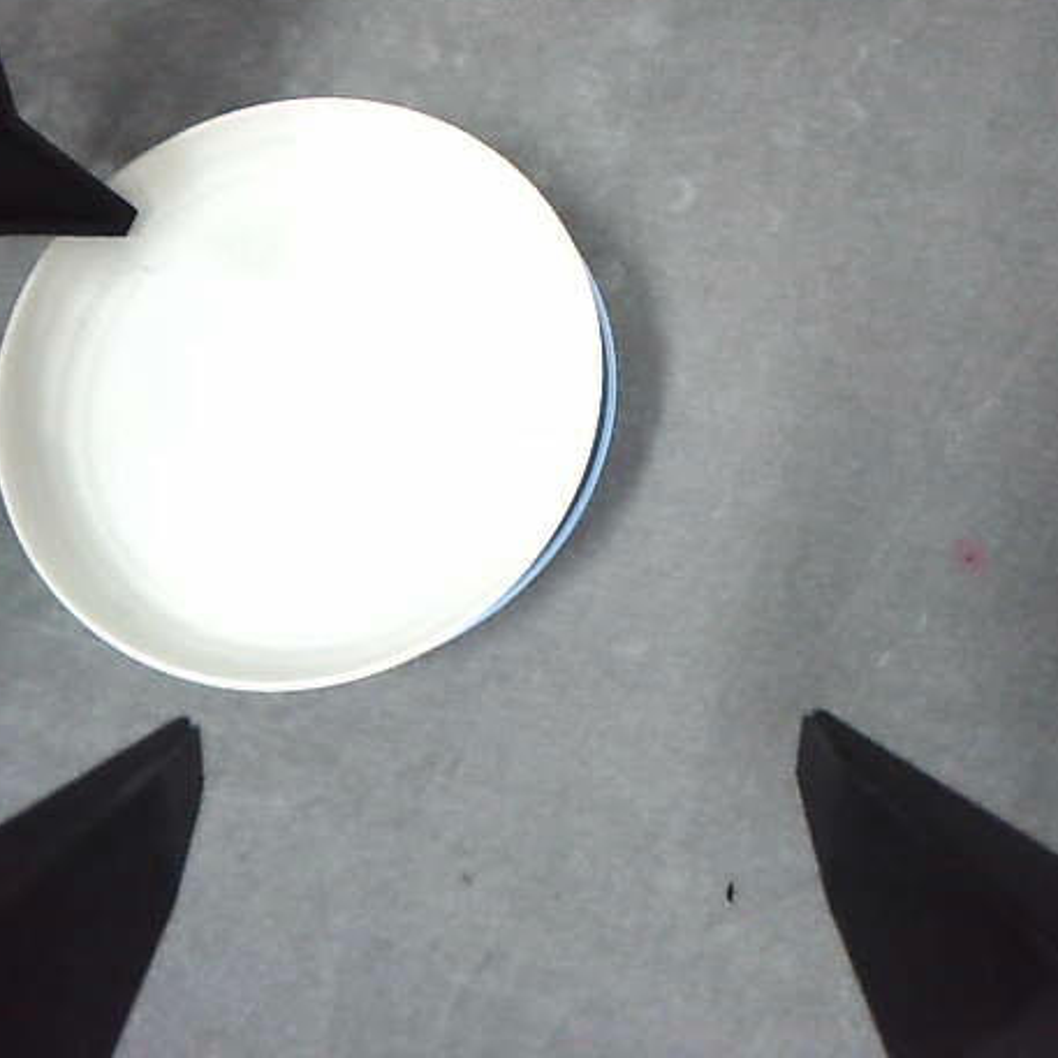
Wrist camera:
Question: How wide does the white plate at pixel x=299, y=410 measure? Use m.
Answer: roughly 0.205 m

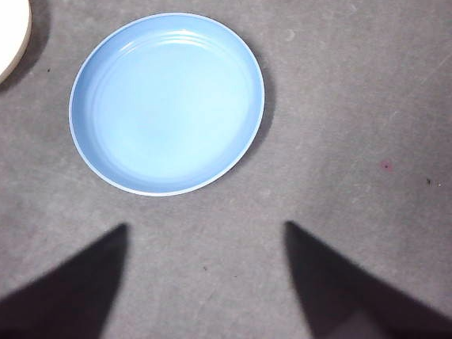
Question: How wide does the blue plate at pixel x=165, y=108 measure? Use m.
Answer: roughly 0.195 m

